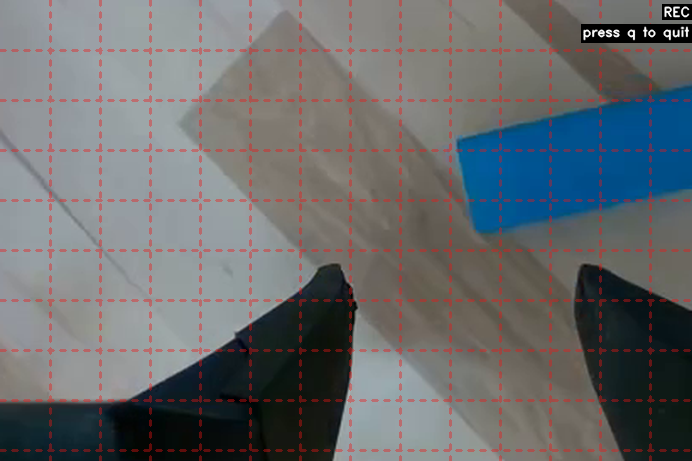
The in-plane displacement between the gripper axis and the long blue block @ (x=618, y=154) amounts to 39mm to the right and 21mm up.
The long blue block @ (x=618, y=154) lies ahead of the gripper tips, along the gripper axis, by 31mm.
